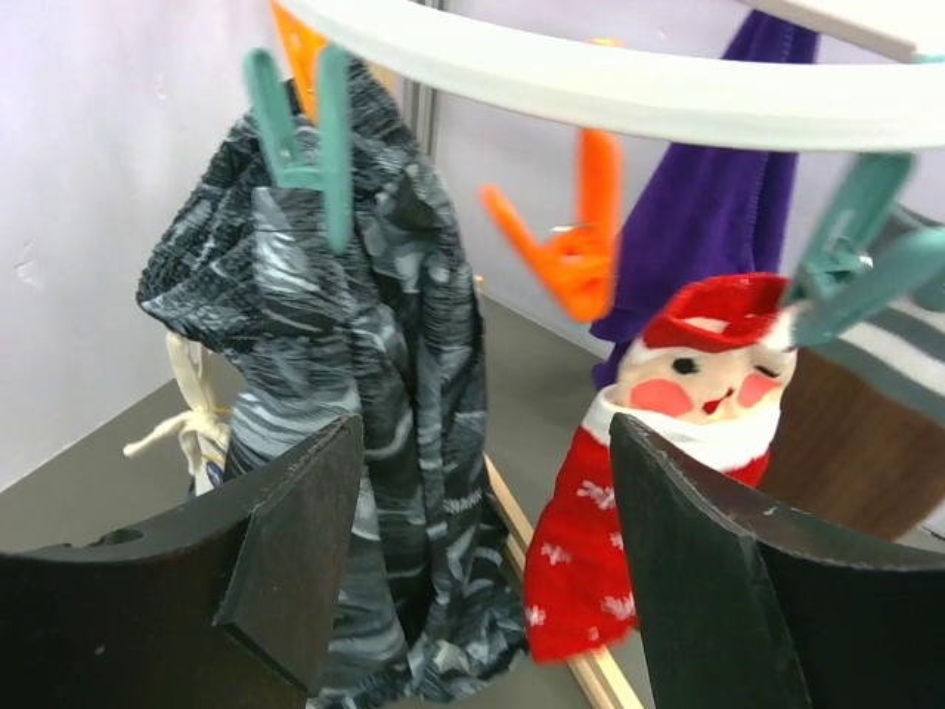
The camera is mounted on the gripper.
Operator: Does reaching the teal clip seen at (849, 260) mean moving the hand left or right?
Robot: right
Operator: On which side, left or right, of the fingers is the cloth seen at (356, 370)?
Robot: left
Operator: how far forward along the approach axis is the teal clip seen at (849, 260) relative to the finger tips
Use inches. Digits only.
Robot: 1.6
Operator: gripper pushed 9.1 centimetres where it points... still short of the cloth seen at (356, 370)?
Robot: nope
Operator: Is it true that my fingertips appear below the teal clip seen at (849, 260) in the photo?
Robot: yep
